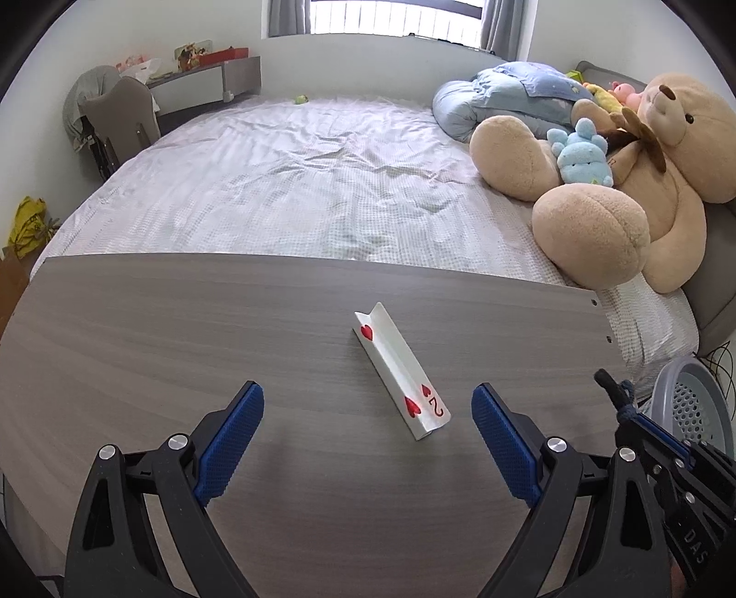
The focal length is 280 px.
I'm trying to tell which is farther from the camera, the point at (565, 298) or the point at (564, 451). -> I'd go with the point at (565, 298).
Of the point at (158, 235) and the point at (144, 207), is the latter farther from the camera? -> yes
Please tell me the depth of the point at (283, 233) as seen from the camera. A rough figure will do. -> Maybe 400 millimetres.
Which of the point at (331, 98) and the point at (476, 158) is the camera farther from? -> The farther one is the point at (331, 98).
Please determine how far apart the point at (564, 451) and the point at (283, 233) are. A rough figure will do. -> Roughly 417 millimetres in a straight line.
